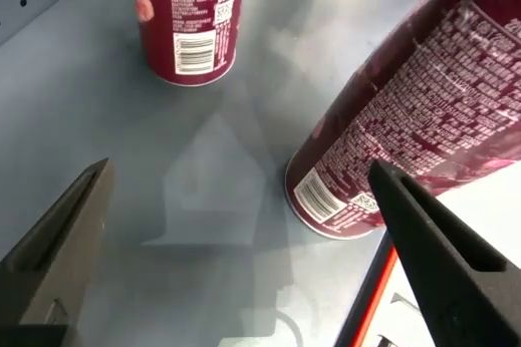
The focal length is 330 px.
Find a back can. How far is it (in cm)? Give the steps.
Location: (190, 40)
Edges: (142, 43), (235, 43)
Size in the image = 235 - 142 = 93 px
Actual size ≈ 6.1 cm
Distance from the camera = focal length × actual size / size in the image = 330 × 6.1 / 93 = 21.6 cm
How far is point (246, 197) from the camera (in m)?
0.206
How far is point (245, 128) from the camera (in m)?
0.225
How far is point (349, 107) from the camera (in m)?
0.133
